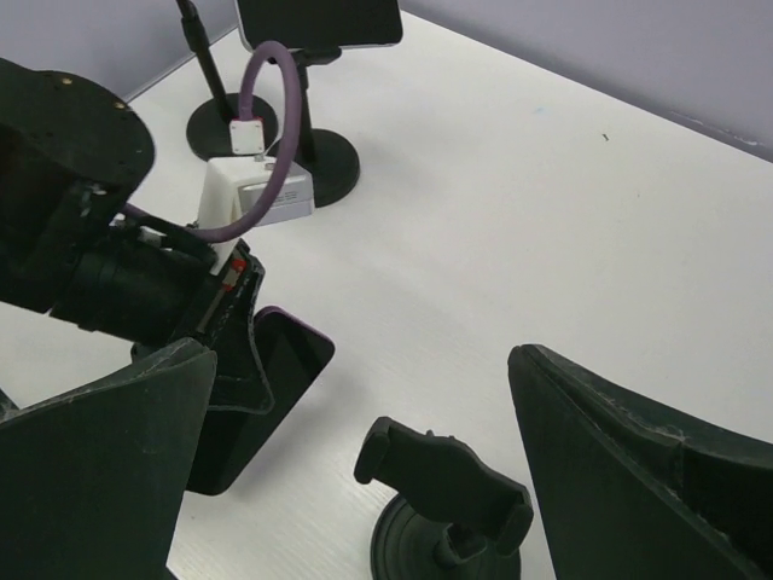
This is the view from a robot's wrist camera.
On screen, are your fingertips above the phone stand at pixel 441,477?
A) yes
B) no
A
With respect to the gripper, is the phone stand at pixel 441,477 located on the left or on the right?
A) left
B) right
B
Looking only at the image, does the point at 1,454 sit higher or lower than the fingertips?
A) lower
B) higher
A
